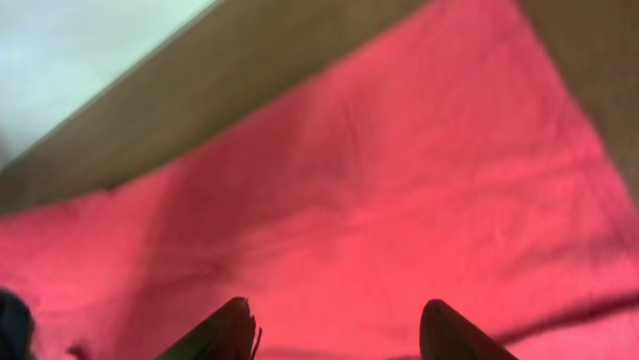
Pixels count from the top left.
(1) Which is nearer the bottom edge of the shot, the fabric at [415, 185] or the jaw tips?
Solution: The jaw tips
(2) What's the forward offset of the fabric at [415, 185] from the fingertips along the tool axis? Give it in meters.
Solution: 0.173 m
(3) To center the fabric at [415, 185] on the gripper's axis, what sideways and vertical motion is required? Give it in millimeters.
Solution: Right by 61 mm, down by 37 mm
